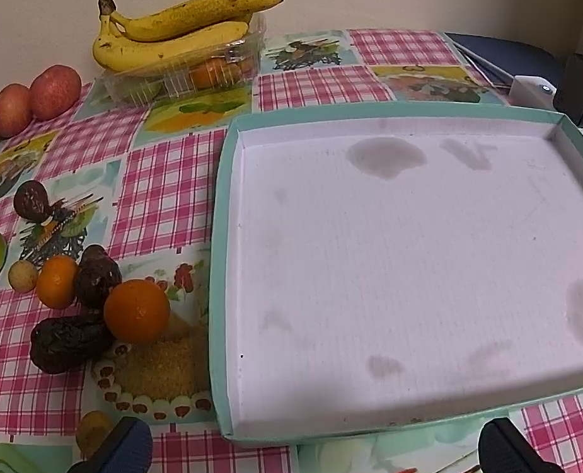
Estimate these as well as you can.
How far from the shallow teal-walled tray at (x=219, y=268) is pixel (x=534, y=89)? Roughly 35.9 cm in a straight line.
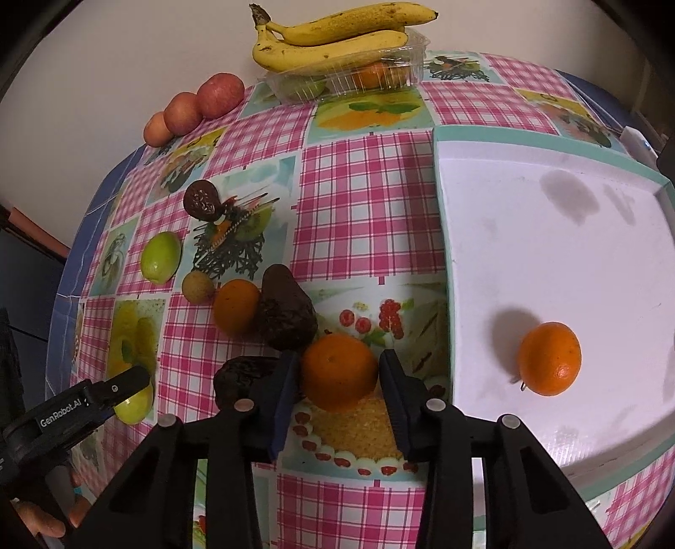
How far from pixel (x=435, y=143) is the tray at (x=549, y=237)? Roughly 9.5 cm in a straight line.
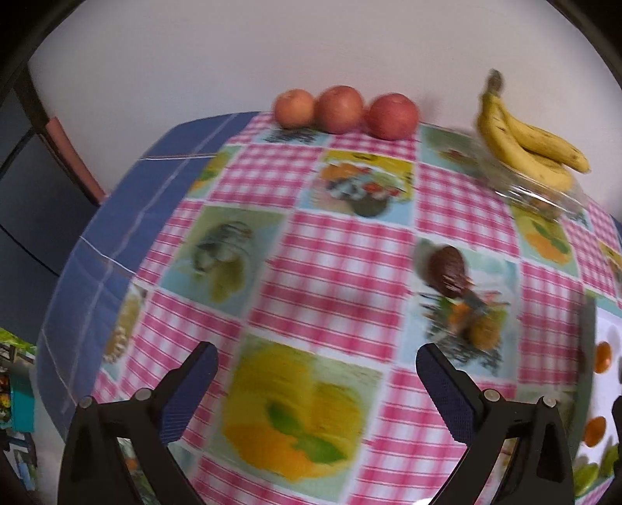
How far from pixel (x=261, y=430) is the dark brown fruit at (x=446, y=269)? Roughly 18.9 cm in a straight line.
